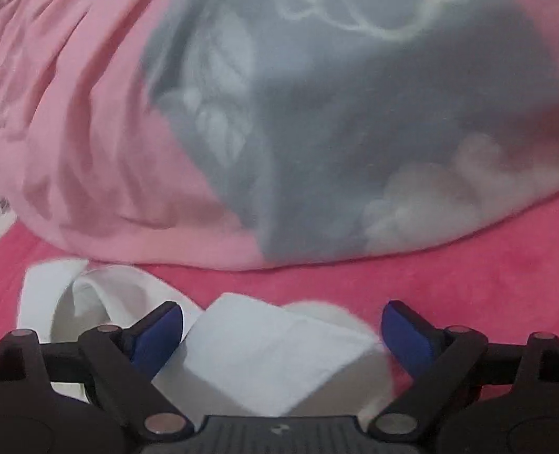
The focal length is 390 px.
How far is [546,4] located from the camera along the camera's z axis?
8.3 cm

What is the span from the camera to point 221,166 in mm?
168

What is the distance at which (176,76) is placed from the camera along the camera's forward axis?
0.536 feet

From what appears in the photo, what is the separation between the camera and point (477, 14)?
9.2 cm

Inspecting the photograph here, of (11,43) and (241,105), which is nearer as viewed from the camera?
(241,105)

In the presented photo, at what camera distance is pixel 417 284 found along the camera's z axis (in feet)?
0.48

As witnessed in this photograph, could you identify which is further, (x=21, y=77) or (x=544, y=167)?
(x=21, y=77)

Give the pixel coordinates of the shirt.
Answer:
(267, 356)

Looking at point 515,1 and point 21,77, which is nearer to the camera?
point 515,1

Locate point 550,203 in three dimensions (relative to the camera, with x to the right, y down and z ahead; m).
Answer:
(0.112, -0.009, 0.133)

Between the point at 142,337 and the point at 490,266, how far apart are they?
0.13m

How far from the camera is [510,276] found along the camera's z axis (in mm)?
131

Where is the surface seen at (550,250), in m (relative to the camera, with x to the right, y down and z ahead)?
(0.107, 0.010, 0.127)

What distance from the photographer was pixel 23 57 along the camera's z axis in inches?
10.96

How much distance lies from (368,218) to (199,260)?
0.09m

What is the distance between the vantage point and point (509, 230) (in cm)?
13.8

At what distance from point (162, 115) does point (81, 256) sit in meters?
0.14
